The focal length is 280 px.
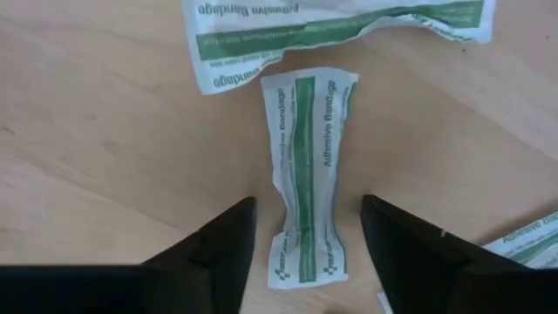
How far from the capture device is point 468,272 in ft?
0.175

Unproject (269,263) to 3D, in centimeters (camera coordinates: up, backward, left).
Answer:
(-4.3, -11.4, 0.4)

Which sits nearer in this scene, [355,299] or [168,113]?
[168,113]

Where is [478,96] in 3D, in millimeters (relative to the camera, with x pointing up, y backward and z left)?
(20, -88, -63)

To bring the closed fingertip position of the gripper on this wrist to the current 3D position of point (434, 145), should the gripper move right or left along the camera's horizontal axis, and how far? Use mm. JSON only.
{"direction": "right", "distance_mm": 42}

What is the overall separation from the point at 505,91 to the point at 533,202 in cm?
4.4

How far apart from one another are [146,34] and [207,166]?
0.151ft

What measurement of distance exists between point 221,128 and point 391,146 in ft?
0.192

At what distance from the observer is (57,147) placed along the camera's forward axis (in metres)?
0.103

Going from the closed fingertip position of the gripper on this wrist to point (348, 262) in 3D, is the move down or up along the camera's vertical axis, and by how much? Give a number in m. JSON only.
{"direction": "down", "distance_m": 0.024}

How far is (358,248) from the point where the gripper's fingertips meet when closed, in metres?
0.027

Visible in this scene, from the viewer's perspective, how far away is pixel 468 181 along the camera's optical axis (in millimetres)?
98

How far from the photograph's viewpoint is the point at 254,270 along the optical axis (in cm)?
11.8

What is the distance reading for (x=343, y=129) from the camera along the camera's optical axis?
95 millimetres

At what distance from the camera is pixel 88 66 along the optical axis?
3.62 inches

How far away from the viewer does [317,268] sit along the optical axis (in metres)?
0.113

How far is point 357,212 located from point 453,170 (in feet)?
0.119

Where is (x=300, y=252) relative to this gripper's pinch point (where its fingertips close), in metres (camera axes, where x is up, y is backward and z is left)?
(-0.019, -0.001, 0.003)

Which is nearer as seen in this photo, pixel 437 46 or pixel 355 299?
pixel 437 46

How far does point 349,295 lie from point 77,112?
0.127 m

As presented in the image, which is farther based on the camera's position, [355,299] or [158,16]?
[355,299]

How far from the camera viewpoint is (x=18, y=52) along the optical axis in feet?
0.300

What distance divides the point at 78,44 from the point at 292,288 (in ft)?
0.391

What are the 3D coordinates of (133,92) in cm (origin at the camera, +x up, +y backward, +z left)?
(2.2, -9.3, 4.9)

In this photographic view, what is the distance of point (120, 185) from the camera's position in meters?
0.106
